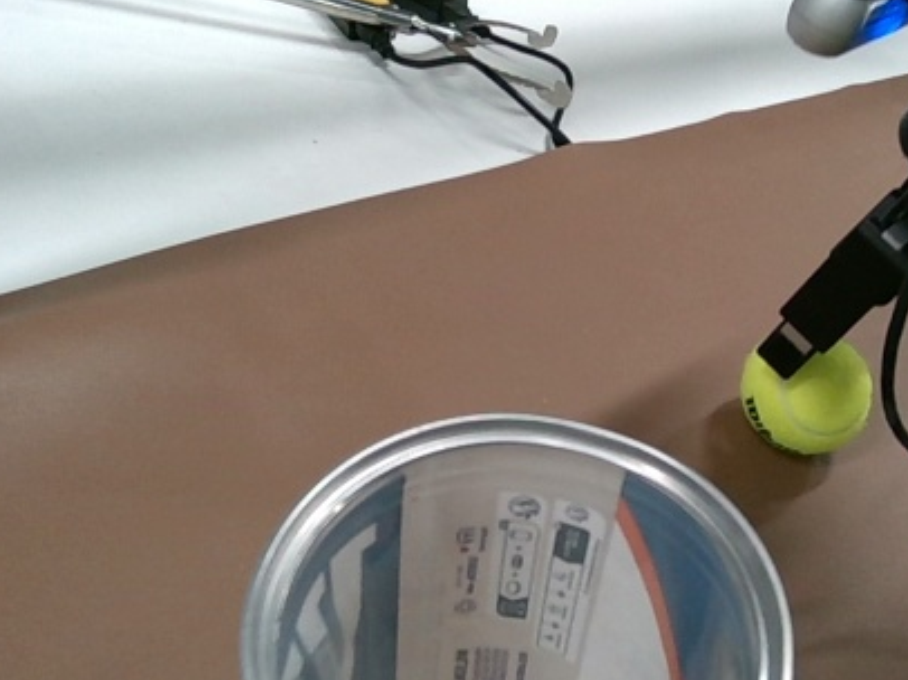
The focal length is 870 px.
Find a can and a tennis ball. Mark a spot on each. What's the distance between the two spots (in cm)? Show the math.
Can: pixel (517, 631), depth ≈ 17.1 cm
Tennis ball: pixel (815, 412), depth ≈ 43.8 cm
Difference in the image plane ≈ 13.3 cm
Depth difference = 43.8 - 17.1 = 26.7 cm
Distance = √(difference in the image plane² + depth difference²) = √(13.3² + 26.7²) = 29.8 cm
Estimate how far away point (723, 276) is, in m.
0.577
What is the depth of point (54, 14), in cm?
64.5
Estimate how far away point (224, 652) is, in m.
0.322
